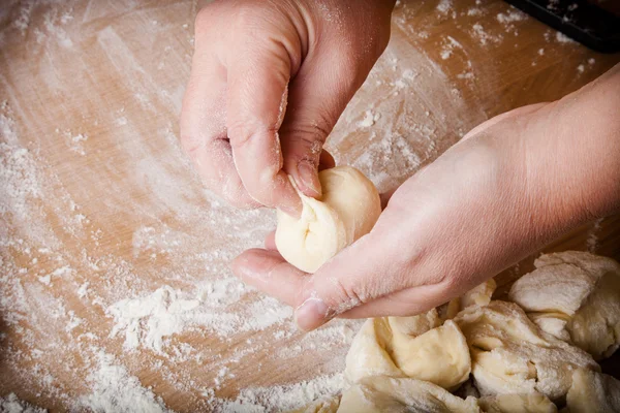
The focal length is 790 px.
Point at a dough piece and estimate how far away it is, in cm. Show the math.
Location: (518, 352)
Opposite edges: (455, 321), (571, 379)
Apparent size = √((571 - 455)² + (379 - 321)²) = 130 px
Physical size ≈ 7.1 cm
Depth = focal length × physical size / apparent size = 790 × 7.1 / 130 = 43.1 cm
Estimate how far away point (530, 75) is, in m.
0.583
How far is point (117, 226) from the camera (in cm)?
51.1
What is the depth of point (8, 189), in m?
0.521
